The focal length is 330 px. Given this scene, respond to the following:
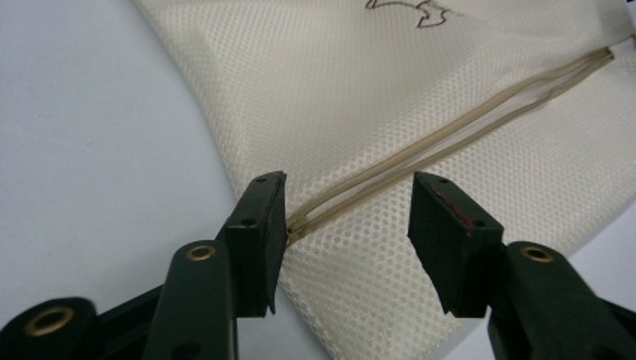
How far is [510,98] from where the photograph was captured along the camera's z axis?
237 millimetres

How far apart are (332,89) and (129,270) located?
15.8 centimetres

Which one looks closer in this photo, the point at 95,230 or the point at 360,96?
the point at 95,230

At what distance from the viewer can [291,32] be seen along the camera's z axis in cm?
23.8

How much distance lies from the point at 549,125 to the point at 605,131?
0.169 ft

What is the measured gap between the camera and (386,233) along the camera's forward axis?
168mm

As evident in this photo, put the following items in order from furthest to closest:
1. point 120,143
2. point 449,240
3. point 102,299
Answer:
point 120,143 → point 102,299 → point 449,240

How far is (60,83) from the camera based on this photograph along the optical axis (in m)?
0.192

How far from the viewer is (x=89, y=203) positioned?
0.161m

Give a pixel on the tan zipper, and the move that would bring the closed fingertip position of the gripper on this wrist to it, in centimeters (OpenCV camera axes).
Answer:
(450, 128), offset (7.6, -4.1, 9.6)

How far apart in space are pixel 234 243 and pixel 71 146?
155mm

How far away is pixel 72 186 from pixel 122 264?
51 mm

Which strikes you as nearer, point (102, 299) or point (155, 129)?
point (102, 299)

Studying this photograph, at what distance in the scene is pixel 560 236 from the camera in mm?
195

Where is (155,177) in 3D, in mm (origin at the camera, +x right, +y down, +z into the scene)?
(-87, -1, 173)

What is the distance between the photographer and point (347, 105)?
0.696 ft

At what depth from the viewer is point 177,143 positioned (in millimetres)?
186

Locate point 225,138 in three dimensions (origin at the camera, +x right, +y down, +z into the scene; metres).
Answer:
(-0.053, -0.024, 0.187)
